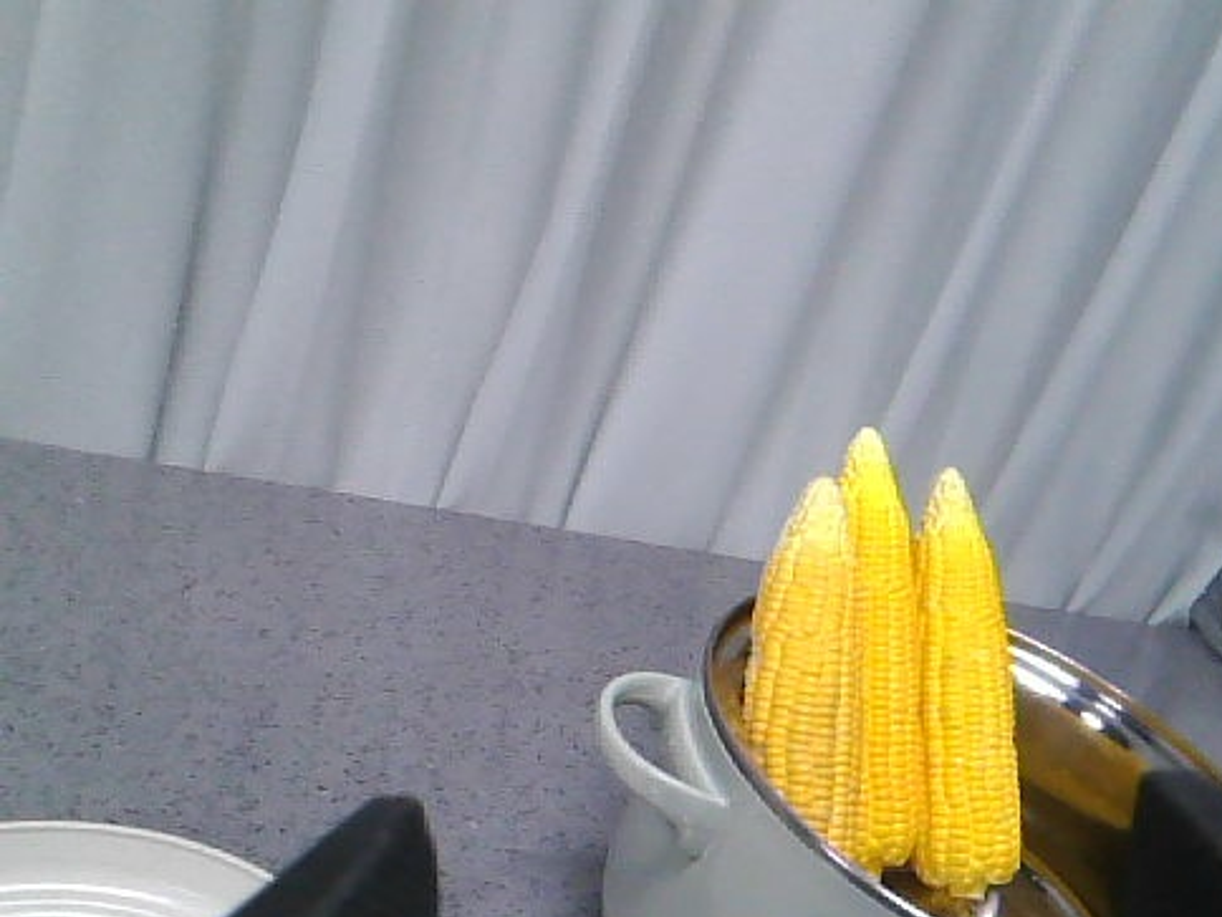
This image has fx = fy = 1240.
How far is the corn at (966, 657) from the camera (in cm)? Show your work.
Actual size ≈ 17.4 cm
Edge pixels: (966, 486), (966, 895)
Apparent size = 895 - 486 = 409 px
Depth = focal length × actual size / apparent size = 1240 × 17.4 / 409 = 52.8 cm
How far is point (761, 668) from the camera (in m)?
0.46
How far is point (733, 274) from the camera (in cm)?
76.1
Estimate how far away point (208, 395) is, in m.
0.70
